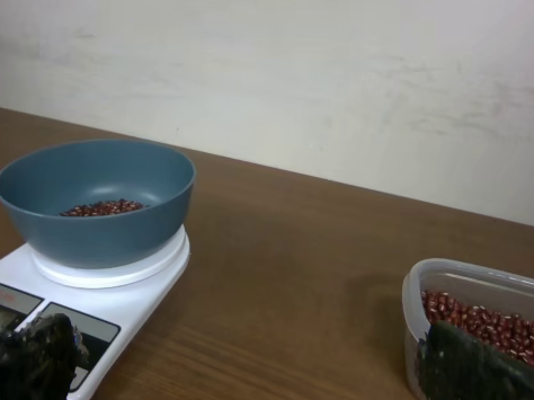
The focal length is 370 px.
Q1. If I wanted my jaws lined up with the bowl at [87, 172], how far would I slide sideways?
a. left 0.182 meters
b. right 0.182 meters
A1. a. left 0.182 meters

Q2. how much do we shift the wrist sideways to center the fingers on the scale at [26, 287]
a. left 0.193 meters
b. right 0.193 meters
A2. a. left 0.193 meters

Q3. What is the depth gap between the gripper fingertips and the bowl at [87, 172], along the approach direction only?
a. 0.301 meters
b. 0.561 meters
c. 1.044 meters
d. 0.162 meters
A3. a. 0.301 meters

